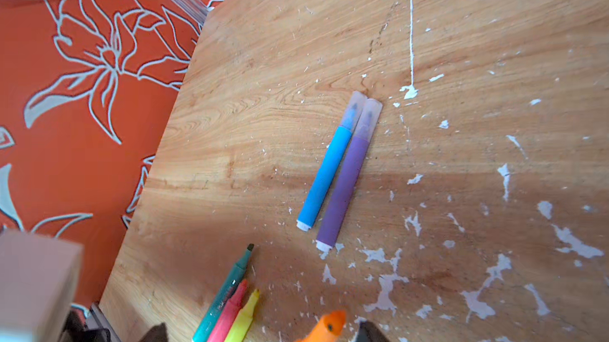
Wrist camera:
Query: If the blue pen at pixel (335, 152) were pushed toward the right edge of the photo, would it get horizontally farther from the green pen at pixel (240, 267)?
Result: yes
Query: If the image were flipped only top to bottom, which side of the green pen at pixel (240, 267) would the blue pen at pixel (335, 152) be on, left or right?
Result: right
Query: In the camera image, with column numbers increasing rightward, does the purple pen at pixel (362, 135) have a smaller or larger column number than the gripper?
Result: larger
